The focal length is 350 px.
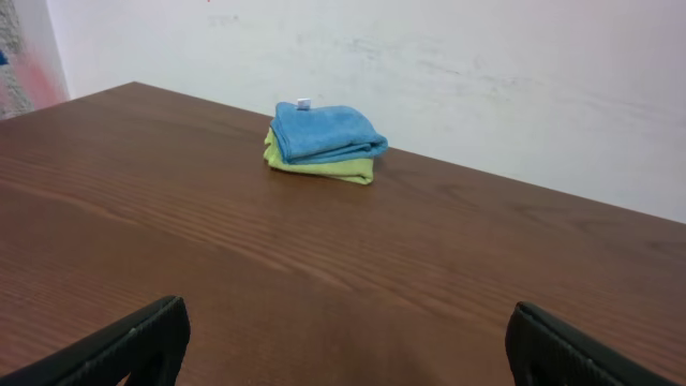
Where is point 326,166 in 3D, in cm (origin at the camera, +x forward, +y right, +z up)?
(48.6, -2.8, 3.7)

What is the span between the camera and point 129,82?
2.403 feet

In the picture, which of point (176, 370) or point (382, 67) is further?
point (382, 67)

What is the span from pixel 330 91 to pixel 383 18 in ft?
0.500

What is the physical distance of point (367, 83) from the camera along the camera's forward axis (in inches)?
24.44

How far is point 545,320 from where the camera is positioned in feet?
0.263

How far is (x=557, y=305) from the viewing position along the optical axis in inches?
14.17

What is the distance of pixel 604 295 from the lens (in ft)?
1.262

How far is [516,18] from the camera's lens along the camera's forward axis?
0.527 meters

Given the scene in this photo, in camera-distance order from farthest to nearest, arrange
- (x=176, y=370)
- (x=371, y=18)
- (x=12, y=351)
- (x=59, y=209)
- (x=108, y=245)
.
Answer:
(x=371, y=18) → (x=59, y=209) → (x=108, y=245) → (x=12, y=351) → (x=176, y=370)

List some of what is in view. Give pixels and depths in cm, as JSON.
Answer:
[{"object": "white wall", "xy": [483, 74], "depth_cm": 57.2}]

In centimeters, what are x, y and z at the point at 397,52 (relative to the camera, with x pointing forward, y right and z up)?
(58.6, 8.5, 23.9)

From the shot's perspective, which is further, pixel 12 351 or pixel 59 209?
pixel 59 209

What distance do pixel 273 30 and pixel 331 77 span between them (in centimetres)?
13.1

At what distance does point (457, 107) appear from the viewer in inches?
23.80

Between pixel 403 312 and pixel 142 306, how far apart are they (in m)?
0.220

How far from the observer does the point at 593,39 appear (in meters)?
0.516

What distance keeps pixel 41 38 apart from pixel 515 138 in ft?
3.082
